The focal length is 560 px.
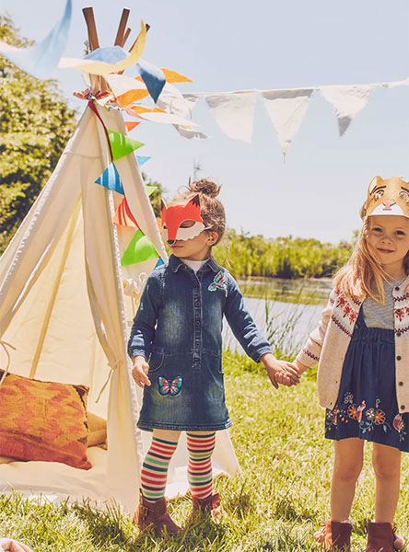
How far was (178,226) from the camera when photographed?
2365 mm

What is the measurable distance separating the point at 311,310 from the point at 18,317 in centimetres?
466

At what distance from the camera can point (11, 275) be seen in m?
2.62

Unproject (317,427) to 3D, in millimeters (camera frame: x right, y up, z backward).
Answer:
(825, -1108, -4094)

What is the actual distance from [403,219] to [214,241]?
2.61 feet

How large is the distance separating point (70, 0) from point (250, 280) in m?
8.20

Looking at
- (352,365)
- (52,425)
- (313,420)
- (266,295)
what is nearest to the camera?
(352,365)

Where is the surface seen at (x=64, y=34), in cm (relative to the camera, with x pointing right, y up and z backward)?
(-55, 95, -220)

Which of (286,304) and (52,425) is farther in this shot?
(286,304)

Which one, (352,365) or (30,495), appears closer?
(352,365)

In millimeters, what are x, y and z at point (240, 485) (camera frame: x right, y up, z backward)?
(189, -1089, -2910)

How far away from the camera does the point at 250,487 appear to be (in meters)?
2.89

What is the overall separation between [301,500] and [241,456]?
707 mm

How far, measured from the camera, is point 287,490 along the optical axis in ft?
9.36

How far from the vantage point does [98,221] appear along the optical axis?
9.11ft

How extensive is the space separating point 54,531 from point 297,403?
284 cm

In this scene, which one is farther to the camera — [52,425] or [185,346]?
[52,425]

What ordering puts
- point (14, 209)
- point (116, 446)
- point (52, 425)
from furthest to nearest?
point (14, 209)
point (52, 425)
point (116, 446)

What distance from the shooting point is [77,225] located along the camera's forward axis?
3352 mm

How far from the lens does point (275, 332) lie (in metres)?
6.71

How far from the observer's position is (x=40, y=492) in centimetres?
276

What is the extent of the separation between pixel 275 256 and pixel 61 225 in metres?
9.49

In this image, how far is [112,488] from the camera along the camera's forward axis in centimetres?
261
